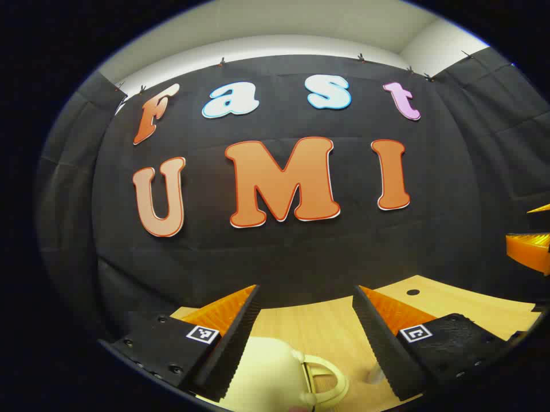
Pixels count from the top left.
- What is the distance between the camera and the point at (201,195)? Give it in centimetres. Digits only.
= 63.5
- How far into the scene is the point at (262,186), counting from the camera? Give it in centimetres. Digits only.
= 61.9
- How far into the scene is the point at (173,238), counting from the camera? Give it in centimetres. Digits only.
= 64.6
- Tell me the distance from the camera to the point at (458,254). Give it in centimetres. Digits only.
= 47.0
- Quick one: depth of the point at (238,232)? Give it in centimetres. Digits only.
= 64.1
- The point at (195,273) from the point at (238,232), distance? Give it in centimetres. Digits only.
= 28.1
- How far does the point at (272,256) lie from the point of view of this shot? Give it in centimetres. Digits only.
= 63.7
